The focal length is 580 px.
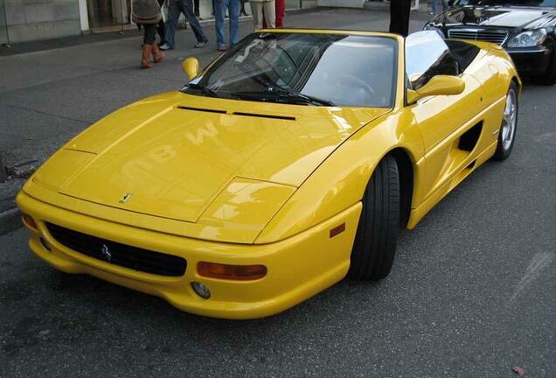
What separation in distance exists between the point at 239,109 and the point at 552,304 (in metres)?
2.02

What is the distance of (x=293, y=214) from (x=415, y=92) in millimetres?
1483

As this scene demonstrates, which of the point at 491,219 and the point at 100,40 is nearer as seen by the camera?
the point at 491,219

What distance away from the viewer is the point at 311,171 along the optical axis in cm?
270

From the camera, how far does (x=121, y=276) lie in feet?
8.57

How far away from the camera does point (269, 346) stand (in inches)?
106

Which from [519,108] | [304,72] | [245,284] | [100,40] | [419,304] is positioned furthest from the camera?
[100,40]

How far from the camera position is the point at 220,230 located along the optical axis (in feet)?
7.98

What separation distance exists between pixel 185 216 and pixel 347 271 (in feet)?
2.83

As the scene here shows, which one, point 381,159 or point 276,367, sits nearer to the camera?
point 276,367

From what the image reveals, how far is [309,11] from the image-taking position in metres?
16.9

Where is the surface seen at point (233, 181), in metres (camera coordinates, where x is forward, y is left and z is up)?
(2.68, 0.20, 0.03)

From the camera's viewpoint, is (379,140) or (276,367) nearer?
(276,367)

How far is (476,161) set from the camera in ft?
14.6

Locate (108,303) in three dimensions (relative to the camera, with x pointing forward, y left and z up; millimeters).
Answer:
(3012, 878, -592)

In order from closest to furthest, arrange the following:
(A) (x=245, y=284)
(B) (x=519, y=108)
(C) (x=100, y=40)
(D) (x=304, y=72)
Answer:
(A) (x=245, y=284) < (D) (x=304, y=72) < (B) (x=519, y=108) < (C) (x=100, y=40)

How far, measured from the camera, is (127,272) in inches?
102

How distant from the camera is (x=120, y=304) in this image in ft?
9.84

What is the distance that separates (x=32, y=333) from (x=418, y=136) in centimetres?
230

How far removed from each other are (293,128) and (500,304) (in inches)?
56.6

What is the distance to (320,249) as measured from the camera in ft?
8.46

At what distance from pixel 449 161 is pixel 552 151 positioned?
2.28m

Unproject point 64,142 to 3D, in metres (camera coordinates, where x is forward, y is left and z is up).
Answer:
(5.25, 1.93, 0.42)
